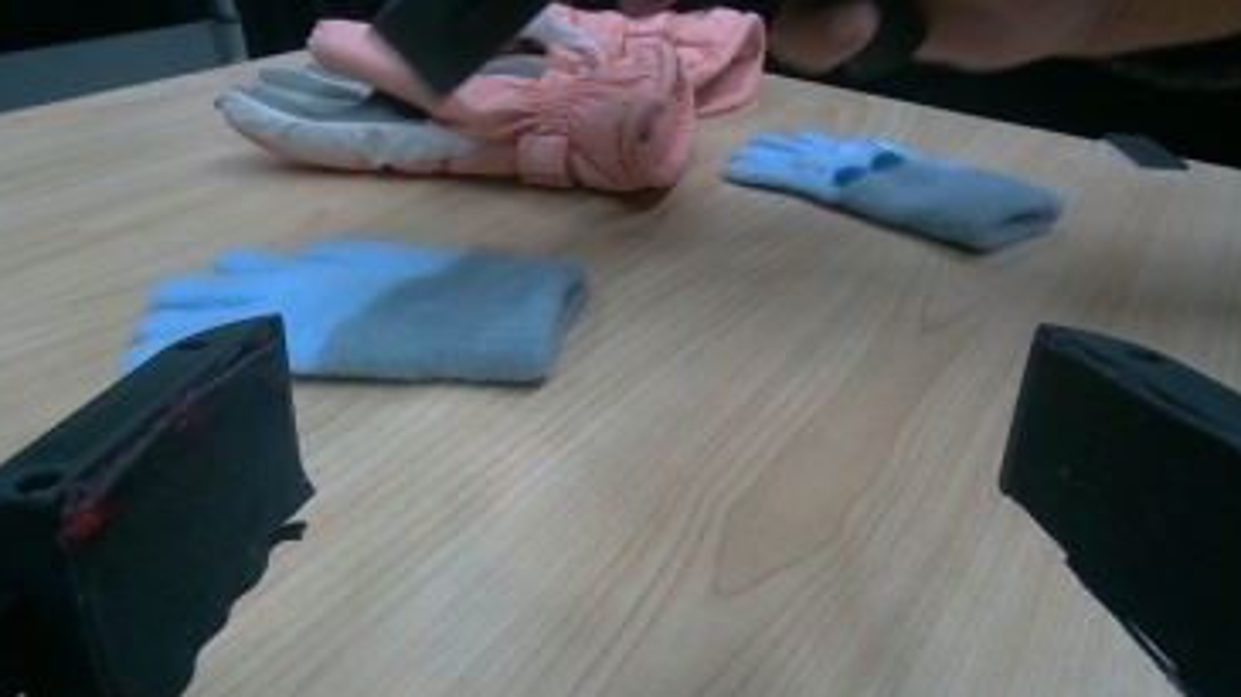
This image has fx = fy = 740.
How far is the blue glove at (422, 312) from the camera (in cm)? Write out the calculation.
True size: about 13.6 cm
Endpoints: (150, 301), (571, 319)
Size in pixels = sqrt((571 - 150)^2 + (319 - 301)^2) = 421 px
Distance = focal length * true size / size in pixels = 740 * 13.6 / 421 = 23.9 cm
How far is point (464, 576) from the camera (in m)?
0.16
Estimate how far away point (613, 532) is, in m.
0.17
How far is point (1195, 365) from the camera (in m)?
0.22
